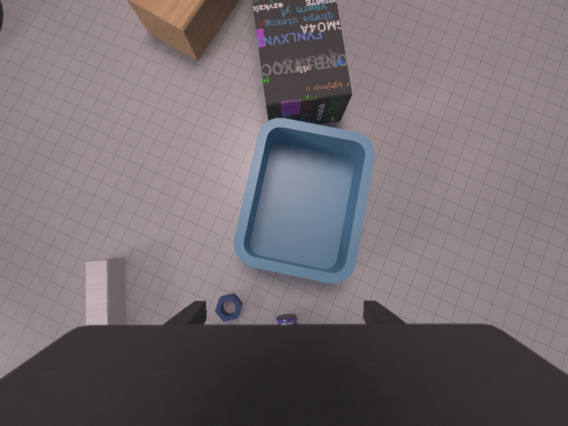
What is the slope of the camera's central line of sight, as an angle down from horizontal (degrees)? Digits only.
84

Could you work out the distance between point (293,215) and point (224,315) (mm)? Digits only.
84

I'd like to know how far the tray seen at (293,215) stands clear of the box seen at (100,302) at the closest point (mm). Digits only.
85

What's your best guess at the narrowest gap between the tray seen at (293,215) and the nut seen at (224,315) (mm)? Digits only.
26

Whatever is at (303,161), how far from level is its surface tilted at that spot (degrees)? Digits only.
0

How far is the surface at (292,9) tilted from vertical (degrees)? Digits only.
90

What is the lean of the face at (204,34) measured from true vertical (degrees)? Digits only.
0

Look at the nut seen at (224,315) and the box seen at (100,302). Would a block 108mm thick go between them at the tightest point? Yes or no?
No

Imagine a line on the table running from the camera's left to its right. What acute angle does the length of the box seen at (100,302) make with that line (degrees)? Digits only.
85

